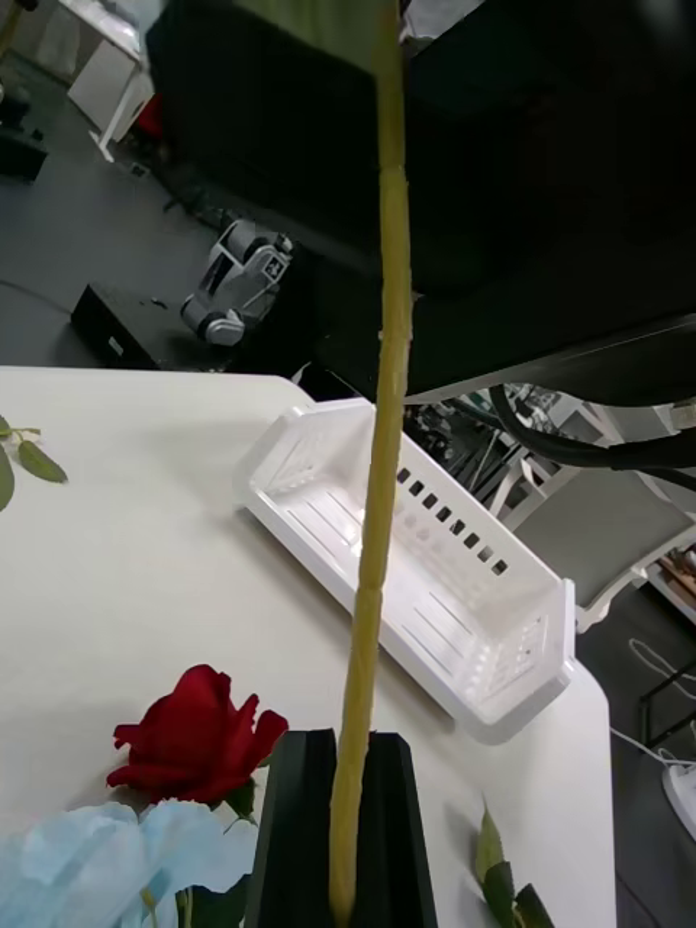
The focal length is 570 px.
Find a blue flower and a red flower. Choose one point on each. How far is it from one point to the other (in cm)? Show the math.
Blue flower: pixel (94, 864), depth ≈ 20.6 cm
Red flower: pixel (196, 740), depth ≈ 29.0 cm
Gap across the image ≈ 1.7 cm
Depth gap = 29.0 - 20.6 = 8.4 cm
Distance = sqrt(gap across the image^2 + depth gap^2) = sqrt(1.7^2 + 8.4^2) = 8.6 cm
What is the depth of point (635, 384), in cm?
15.3
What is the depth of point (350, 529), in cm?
69.7
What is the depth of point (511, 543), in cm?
73.5
